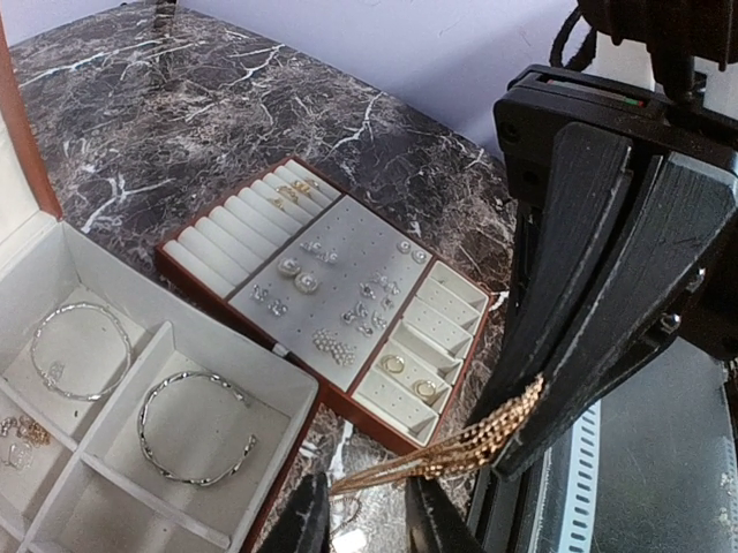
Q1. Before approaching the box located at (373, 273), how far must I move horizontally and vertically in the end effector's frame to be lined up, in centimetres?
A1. right: 0.6, down: 2.5

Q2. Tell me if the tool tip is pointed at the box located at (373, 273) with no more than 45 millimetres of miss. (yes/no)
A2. yes

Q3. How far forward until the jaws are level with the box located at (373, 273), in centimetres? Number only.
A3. 19.7

